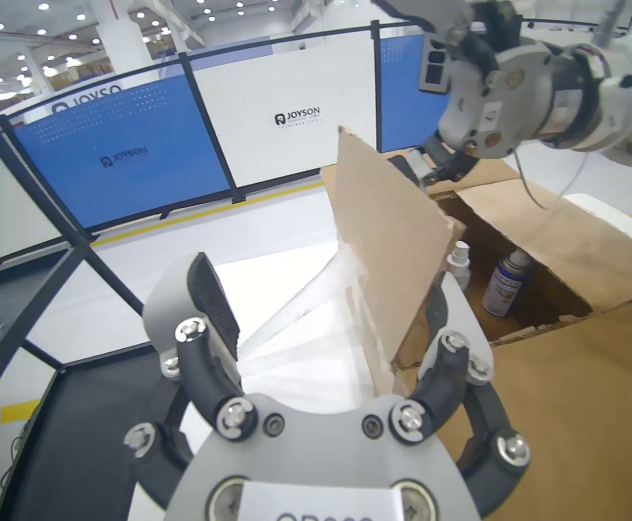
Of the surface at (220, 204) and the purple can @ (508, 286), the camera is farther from the surface at (220, 204).
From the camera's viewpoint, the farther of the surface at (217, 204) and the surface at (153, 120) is the surface at (217, 204).
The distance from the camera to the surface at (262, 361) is 36.3 centimetres.
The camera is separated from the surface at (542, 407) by 13.2 centimetres.
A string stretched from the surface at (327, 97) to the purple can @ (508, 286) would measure 219.8 centimetres.
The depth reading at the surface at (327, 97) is 197.0 centimetres.
